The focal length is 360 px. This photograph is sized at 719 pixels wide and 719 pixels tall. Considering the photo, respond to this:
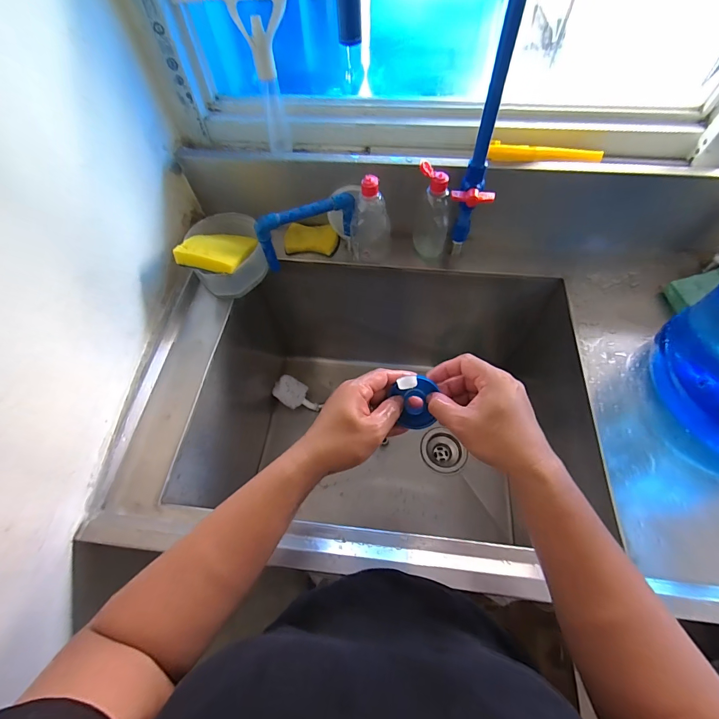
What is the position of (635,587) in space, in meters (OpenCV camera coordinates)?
(0.205, 0.169, 0.266)

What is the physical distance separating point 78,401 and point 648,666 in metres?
0.611

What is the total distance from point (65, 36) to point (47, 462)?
50.6cm

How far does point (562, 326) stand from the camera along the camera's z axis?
64.7 centimetres

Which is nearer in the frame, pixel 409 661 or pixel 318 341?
pixel 409 661

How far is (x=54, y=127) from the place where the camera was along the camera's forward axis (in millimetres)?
426

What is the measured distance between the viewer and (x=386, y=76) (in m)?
0.739

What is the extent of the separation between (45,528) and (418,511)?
667 millimetres

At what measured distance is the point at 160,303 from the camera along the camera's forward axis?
0.632 meters

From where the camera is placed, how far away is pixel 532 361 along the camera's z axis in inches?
32.26

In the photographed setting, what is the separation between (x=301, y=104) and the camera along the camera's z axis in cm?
62.7

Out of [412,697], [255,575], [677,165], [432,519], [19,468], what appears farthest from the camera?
[432,519]

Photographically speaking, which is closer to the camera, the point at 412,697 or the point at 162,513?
the point at 412,697

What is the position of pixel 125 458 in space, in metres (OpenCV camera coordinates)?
(-0.339, 0.143, 0.520)

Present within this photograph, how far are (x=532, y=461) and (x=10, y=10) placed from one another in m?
0.675

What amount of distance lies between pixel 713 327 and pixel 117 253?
844 mm

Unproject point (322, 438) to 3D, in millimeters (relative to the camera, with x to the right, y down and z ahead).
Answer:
(-33, 72, 327)

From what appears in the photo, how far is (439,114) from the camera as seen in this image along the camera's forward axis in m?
0.653

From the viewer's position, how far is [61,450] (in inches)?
16.82

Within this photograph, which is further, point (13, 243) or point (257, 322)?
point (257, 322)

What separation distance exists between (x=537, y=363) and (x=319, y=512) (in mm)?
600

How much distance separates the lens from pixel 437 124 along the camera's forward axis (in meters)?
0.652

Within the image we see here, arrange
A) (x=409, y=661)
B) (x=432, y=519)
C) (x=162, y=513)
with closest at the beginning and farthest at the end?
(x=409, y=661) < (x=162, y=513) < (x=432, y=519)
